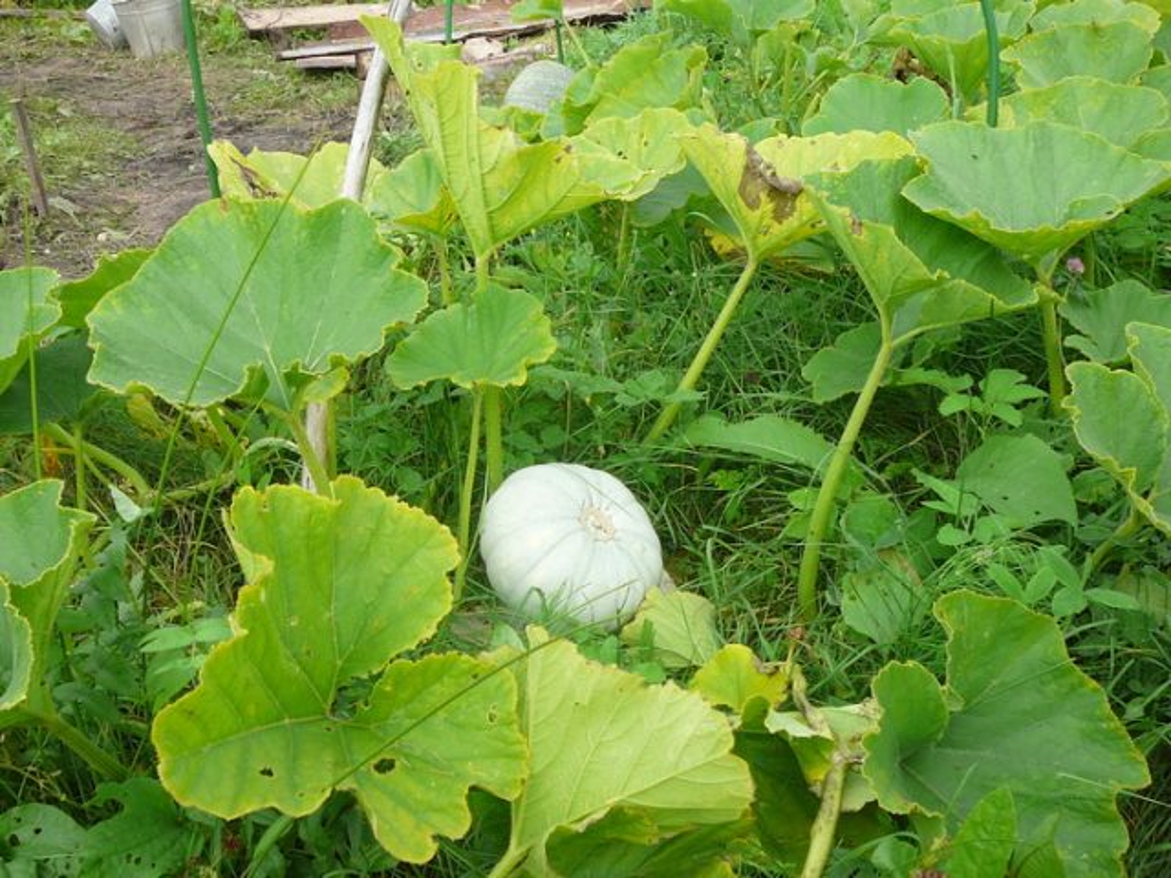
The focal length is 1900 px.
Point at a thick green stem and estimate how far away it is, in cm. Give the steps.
Pixel: (835, 481)
Opposite edges: (802, 617), (886, 331)
Size in the image = √((886 − 802)² + (617 − 331)²) = 298 px
Physical size ≈ 38.5 cm
Distance from the camera = focal length × physical size ÷ size in the image = 1900 × 38.5 ÷ 298 = 245.5 cm
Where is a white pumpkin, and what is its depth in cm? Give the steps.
Pixel: (569, 544)
Opposite edges: (483, 511), (661, 578)
Size in the image = √((661 − 483)² + (578 − 511)²) = 190 px
Physical size ≈ 24.6 cm
Distance from the camera = focal length × physical size ÷ size in the image = 1900 × 24.6 ÷ 190 = 246.0 cm
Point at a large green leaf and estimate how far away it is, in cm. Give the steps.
Pixel: (317, 661)
Opposite edges: (284, 489), (401, 858)
Size in the image = √((401 − 284)² + (858 − 489)²) = 387 px
Physical size ≈ 41.5 cm
Distance from the camera = focal length × physical size ÷ size in the image = 1900 × 41.5 ÷ 387 = 203.7 cm
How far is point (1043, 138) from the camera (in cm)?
255.6
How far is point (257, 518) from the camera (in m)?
2.040
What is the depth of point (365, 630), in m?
2.079
